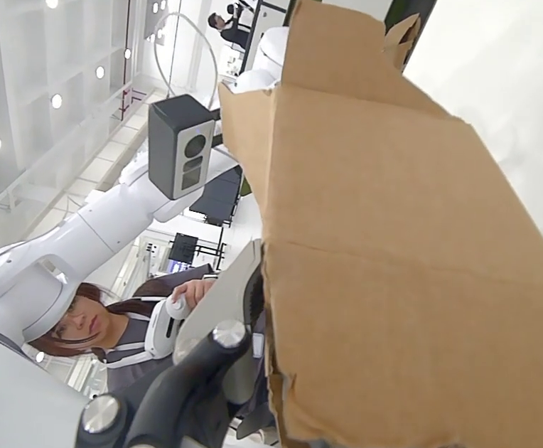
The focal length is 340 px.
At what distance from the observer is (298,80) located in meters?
0.12

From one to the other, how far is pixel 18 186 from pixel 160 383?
6.56 m

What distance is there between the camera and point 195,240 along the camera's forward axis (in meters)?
5.65

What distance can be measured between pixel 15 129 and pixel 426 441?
636.7cm

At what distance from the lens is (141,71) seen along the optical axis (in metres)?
6.95

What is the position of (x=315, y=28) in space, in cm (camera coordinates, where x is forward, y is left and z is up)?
(11.7, -1.5, 6.8)

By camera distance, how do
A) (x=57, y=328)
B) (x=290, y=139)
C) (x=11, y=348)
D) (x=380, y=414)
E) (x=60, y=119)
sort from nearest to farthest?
1. (x=380, y=414)
2. (x=290, y=139)
3. (x=11, y=348)
4. (x=57, y=328)
5. (x=60, y=119)

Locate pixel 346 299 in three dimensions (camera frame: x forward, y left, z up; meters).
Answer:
(0.074, -0.016, -0.016)

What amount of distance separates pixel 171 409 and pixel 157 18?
26.076 feet

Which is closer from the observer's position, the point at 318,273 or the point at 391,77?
the point at 318,273

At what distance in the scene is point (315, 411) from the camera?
0.06 metres

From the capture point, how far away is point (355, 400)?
6.3 cm

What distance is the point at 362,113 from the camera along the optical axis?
11.0cm

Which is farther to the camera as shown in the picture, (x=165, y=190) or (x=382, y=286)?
(x=165, y=190)

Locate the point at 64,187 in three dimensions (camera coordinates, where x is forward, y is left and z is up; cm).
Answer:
(593.1, 364.7, 66.5)

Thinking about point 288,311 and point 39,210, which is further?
point 39,210

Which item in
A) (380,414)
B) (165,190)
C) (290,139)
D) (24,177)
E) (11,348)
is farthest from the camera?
(24,177)

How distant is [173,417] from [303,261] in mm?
41

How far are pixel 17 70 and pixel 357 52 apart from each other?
20.376 feet

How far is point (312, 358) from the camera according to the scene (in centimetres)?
6.7

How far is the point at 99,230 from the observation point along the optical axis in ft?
1.70

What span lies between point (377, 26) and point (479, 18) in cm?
38.2

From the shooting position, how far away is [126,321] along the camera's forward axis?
37.52 inches
